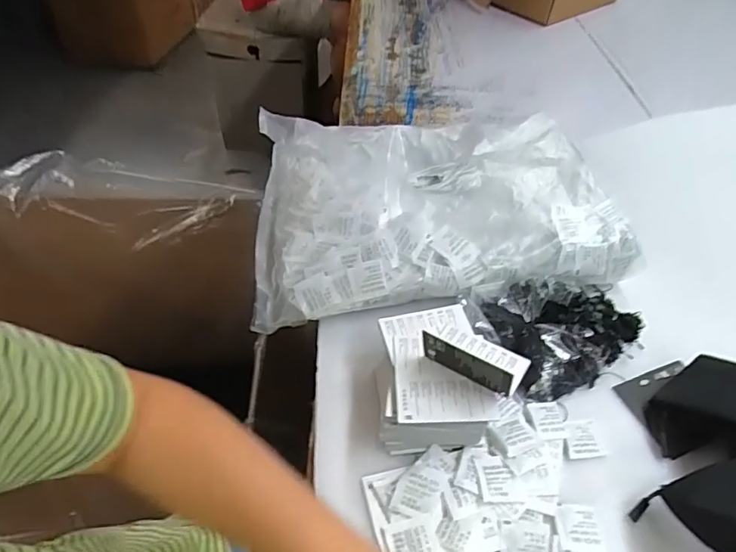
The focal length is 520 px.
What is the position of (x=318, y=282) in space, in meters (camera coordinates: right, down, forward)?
(-0.054, 0.007, 0.587)

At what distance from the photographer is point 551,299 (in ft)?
1.879

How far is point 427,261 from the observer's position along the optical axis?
58.8 cm

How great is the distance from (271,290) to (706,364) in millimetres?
478

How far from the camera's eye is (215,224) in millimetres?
1009

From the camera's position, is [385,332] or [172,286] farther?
[172,286]

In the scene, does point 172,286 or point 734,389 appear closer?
point 734,389

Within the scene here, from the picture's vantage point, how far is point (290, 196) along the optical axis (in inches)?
27.02

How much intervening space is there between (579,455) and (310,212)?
1.306ft

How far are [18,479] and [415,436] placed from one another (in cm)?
29.4

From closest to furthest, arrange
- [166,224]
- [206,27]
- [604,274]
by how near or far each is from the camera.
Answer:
[604,274], [166,224], [206,27]

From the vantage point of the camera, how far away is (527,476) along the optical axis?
46.0 cm

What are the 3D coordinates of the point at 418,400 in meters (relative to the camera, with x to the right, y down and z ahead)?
(0.046, 0.111, 0.465)

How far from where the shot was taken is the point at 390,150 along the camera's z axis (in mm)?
714

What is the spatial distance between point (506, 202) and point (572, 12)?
1.202 m

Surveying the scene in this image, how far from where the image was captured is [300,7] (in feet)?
6.652

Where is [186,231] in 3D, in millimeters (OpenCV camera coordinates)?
(-329, -81, 994)

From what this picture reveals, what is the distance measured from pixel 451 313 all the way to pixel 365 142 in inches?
12.73

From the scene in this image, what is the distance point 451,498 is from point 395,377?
0.115 meters

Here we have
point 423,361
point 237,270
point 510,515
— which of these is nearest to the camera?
point 510,515

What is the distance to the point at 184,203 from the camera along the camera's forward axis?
0.997m

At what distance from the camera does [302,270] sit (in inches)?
23.60
